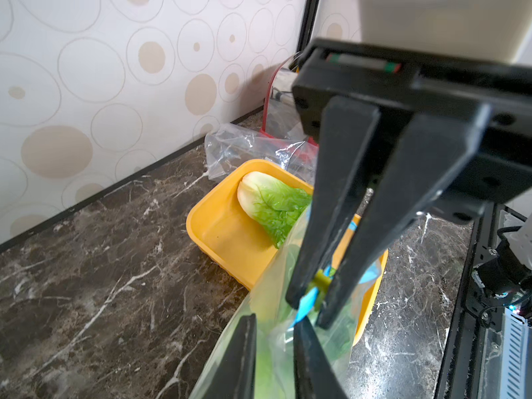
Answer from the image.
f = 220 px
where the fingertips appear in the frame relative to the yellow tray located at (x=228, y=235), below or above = below
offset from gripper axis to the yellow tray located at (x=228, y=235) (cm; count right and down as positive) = [-9.6, 19.4]
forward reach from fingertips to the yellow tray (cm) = 32.9
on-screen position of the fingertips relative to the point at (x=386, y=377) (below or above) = above
